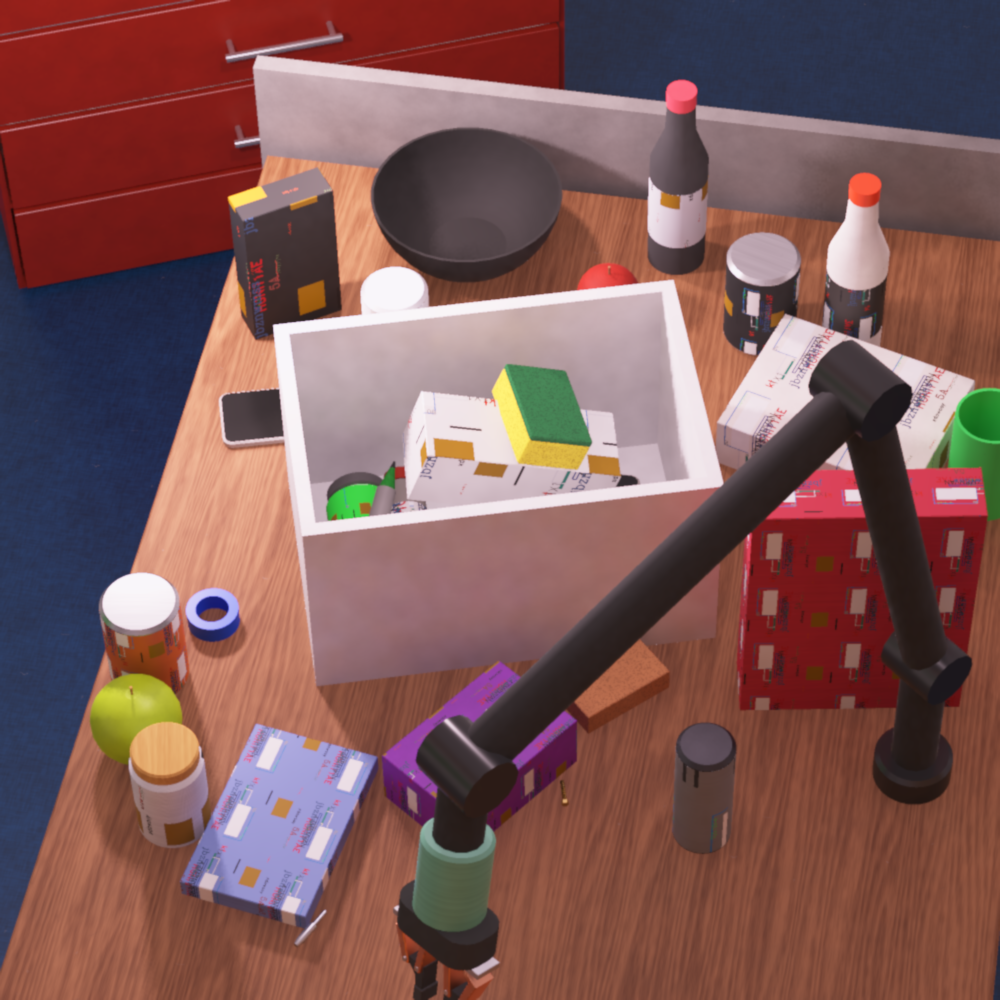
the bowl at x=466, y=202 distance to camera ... 11.6 ft.
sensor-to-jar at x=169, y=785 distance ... 9.7 ft.
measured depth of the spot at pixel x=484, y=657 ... 10.3 ft.
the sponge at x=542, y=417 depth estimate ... 10.1 ft.
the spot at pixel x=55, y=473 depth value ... 14.1 ft.
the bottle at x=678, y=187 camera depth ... 11.1 ft.
